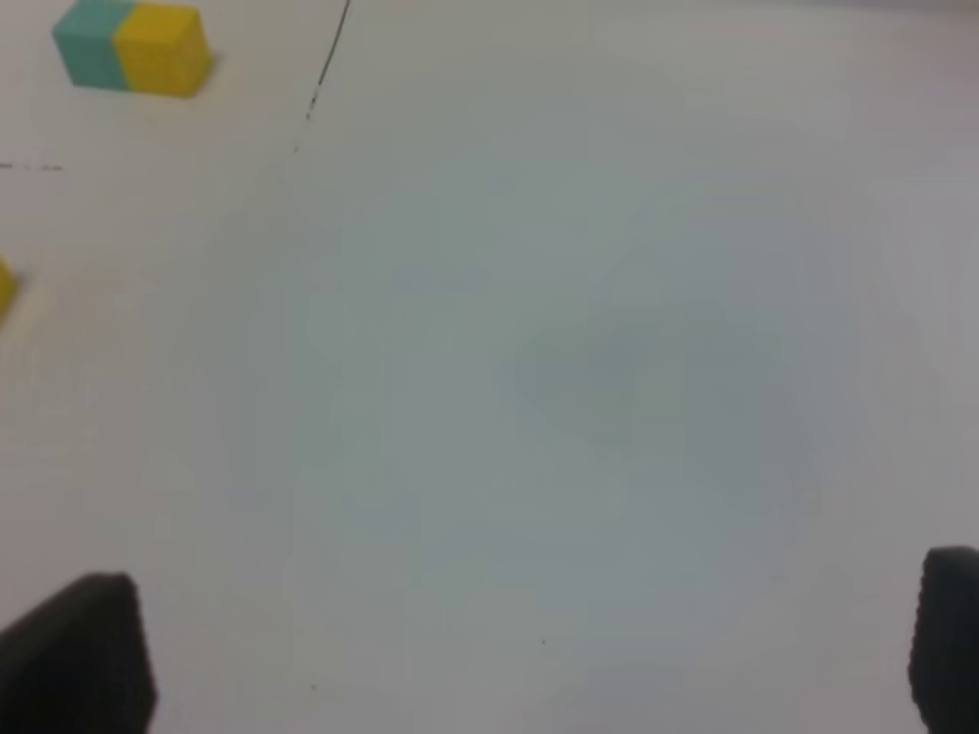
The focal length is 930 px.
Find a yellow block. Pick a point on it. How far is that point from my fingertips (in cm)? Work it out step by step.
Where the fingertips would meet: at (511, 599), depth ~ 12.0 cm
Yellow block: at (161, 45), depth ~ 54.0 cm
Ahead = object depth - fingertip depth = 54.0 - 12.0 = 42.0 cm
Right of the fingertips ~ -19.2 cm
Down from the fingertips ~ -21.5 cm
Total distance = sqrt(ahead**2 + right**2 + down**2) = sqrt(42.0**2 + (-19.2)**2 + (-21.5)**2) = 50.9 cm
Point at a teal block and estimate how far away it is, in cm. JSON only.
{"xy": [83, 34], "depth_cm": 54.4}
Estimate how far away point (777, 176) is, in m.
0.537
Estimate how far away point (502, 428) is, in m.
0.426
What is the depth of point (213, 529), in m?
0.393
